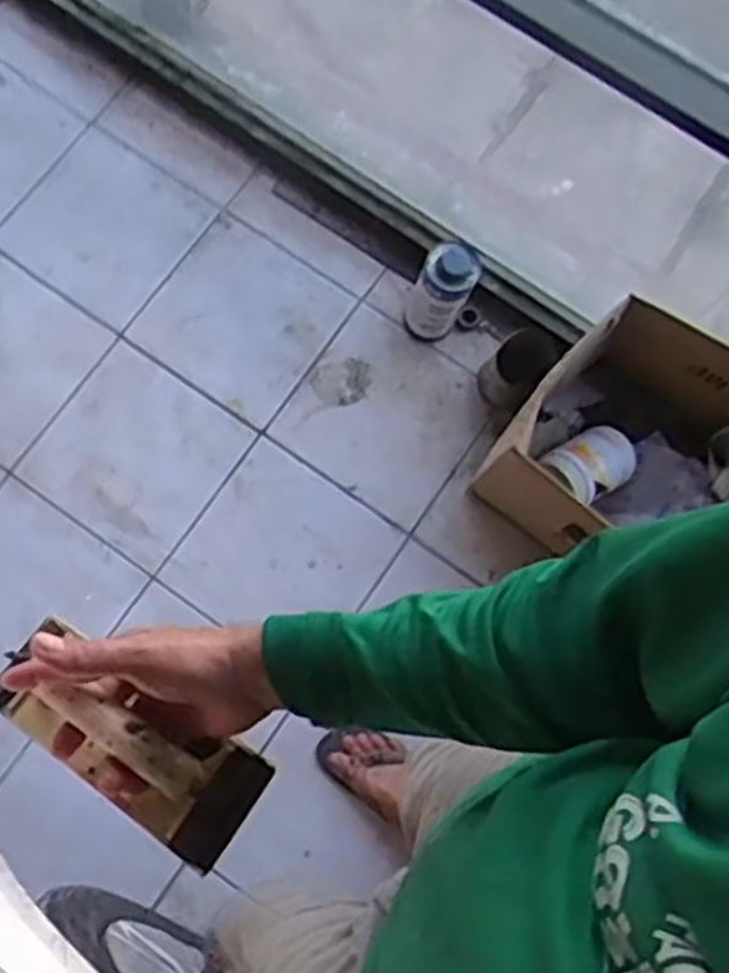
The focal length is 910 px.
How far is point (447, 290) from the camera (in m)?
1.42
